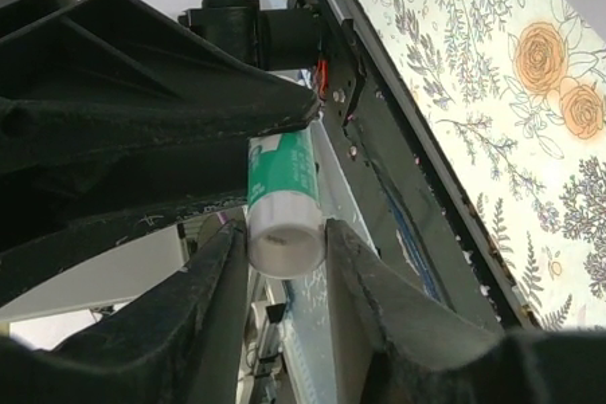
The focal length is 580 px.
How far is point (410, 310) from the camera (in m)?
0.085
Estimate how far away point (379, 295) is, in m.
0.091
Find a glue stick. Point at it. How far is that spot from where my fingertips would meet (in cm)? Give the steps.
Where the fingertips would meet: pixel (287, 227), depth ≈ 14.9 cm
Glue stick: pixel (286, 219), depth ≈ 13.9 cm
Ahead = object depth - fingertip depth = 13.9 - 14.9 = -1.0 cm
Right of the fingertips ≈ 0.0 cm
Down from the fingertips ≈ -0.3 cm
Total distance = √(ahead² + right² + down²) = √((-1.0)² + 0.0² + (-0.3)²) = 1.0 cm
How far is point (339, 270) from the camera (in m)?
0.108
